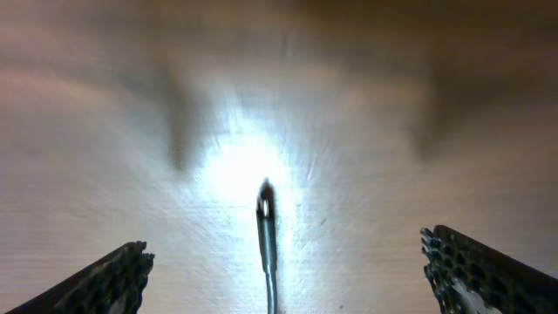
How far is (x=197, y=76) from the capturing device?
0.10 m

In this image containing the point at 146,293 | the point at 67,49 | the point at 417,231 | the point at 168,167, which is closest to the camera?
the point at 67,49

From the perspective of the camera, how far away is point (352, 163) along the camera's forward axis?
119 millimetres

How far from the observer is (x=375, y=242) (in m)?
0.14

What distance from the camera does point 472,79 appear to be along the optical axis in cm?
10.2

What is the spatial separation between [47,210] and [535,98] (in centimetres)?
21.1

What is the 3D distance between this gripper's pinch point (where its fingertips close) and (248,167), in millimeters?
40

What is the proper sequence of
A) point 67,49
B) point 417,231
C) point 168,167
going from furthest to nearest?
point 417,231, point 168,167, point 67,49

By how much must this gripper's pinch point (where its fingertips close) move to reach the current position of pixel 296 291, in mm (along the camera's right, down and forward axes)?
(12, 44, 69)

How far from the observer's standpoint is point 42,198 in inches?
4.95

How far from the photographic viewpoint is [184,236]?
13.9cm

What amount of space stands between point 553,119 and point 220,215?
0.14m

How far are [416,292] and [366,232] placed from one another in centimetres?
6.3

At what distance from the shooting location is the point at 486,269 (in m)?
0.07

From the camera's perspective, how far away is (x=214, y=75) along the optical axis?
0.326 feet

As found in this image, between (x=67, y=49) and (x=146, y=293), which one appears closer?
(x=67, y=49)

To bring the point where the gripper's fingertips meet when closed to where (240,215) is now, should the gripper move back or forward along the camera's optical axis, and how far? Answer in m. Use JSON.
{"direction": "forward", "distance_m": 0.038}

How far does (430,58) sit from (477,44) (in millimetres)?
16

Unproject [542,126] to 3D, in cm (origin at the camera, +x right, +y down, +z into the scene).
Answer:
(10.6, -1.2, 11.2)

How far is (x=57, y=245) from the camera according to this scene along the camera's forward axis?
0.14m

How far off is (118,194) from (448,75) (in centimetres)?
14.2

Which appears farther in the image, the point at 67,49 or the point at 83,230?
the point at 83,230

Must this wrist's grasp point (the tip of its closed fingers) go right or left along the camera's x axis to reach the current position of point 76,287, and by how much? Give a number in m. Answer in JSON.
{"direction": "left", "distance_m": 0.046}

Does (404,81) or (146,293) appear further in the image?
(146,293)

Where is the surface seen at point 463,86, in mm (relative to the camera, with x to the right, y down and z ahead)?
(69, -25, 103)

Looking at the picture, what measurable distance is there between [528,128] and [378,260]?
0.09 metres

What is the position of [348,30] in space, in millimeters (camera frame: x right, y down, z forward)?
(24, -41, 93)
